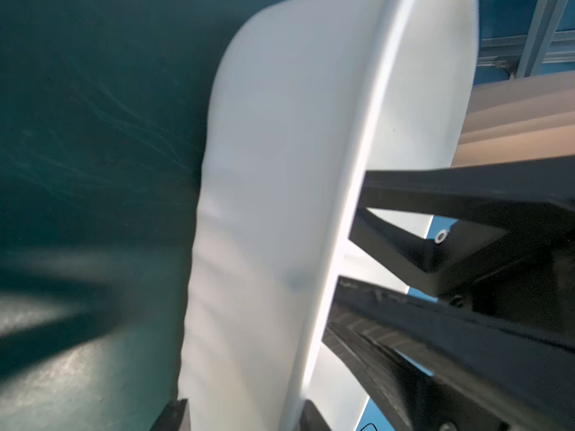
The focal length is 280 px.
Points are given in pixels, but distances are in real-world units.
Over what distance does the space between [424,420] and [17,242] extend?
0.476ft

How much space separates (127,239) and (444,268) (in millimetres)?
121

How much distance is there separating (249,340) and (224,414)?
3.0 cm

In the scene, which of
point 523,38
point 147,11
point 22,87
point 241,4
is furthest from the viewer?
point 523,38

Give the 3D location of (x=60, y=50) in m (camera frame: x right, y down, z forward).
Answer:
(-0.056, -0.038, 0.064)

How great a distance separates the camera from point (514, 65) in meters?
0.549

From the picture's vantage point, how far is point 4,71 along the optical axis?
0.185 ft

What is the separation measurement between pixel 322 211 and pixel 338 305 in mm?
37

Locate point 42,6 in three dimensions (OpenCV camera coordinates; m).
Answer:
(-0.057, -0.045, 0.060)

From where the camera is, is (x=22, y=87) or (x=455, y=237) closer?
(x=22, y=87)

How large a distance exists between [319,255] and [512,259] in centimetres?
7.7

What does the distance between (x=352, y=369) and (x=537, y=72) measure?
63.0 cm

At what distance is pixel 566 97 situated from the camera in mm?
386

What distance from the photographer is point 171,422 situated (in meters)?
0.071

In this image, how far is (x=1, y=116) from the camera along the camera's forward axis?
0.057m

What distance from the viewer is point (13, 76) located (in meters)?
0.058

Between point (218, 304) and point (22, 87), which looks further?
point (218, 304)

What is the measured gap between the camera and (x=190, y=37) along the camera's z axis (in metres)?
0.094

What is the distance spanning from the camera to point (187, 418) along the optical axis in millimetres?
84

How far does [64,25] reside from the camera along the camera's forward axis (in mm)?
64

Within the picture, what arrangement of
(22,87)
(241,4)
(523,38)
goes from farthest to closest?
(523,38) > (241,4) > (22,87)

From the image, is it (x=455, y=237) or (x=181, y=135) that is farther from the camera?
(x=455, y=237)

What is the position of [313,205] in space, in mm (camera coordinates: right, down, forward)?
(5, -2, 66)
